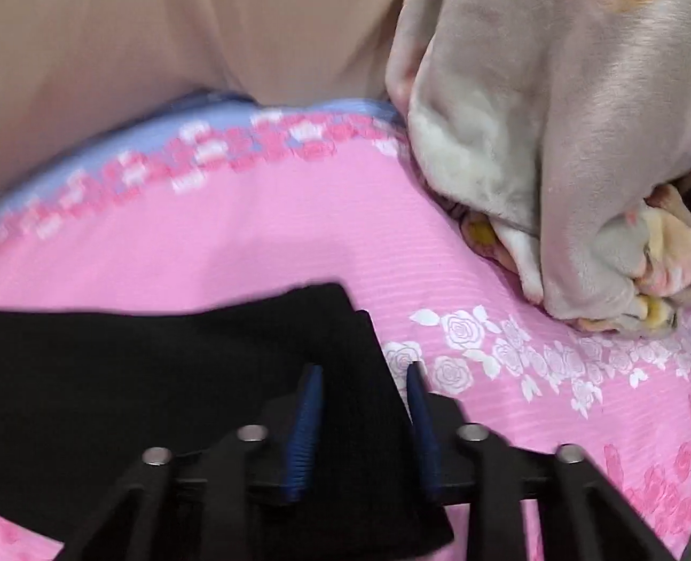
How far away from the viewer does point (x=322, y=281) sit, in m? 0.184
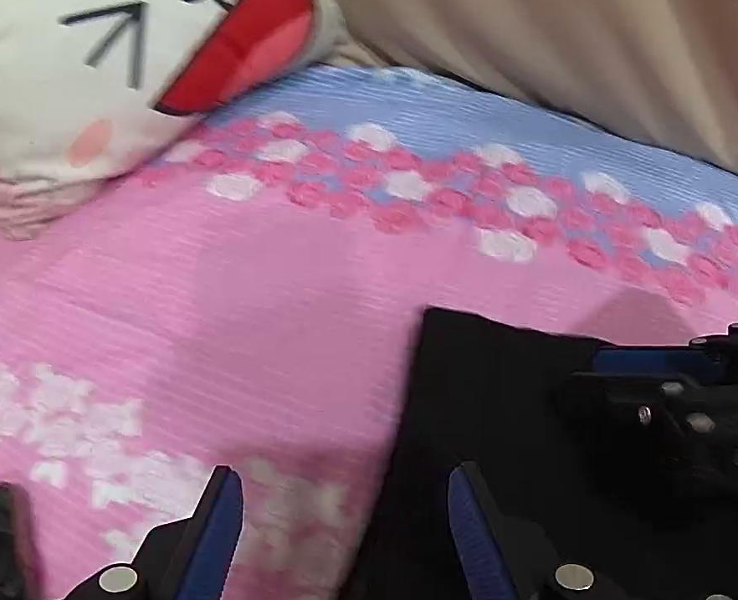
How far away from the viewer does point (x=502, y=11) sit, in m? 0.386
